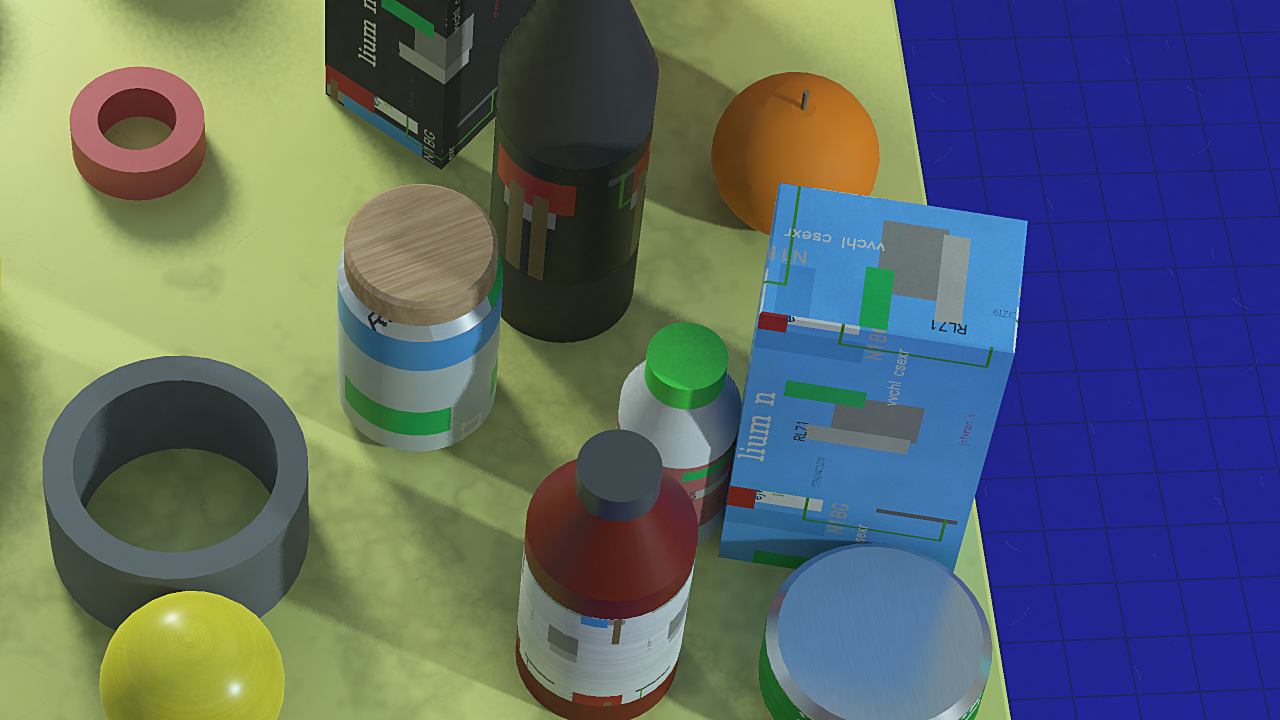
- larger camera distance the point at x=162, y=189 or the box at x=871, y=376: The point at x=162, y=189
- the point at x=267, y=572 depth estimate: 1.32 m
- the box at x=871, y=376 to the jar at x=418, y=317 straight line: 0.17 m
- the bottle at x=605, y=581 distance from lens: 1.25 m
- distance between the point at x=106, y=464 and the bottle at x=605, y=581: 0.23 m
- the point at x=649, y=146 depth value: 1.35 m
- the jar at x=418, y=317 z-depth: 1.31 m
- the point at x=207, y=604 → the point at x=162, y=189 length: 0.24 m
